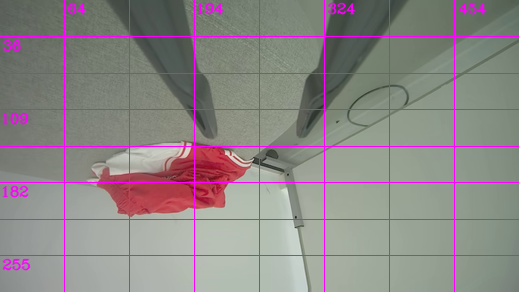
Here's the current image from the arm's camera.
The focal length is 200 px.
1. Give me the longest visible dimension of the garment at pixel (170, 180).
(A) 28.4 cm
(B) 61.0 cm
A
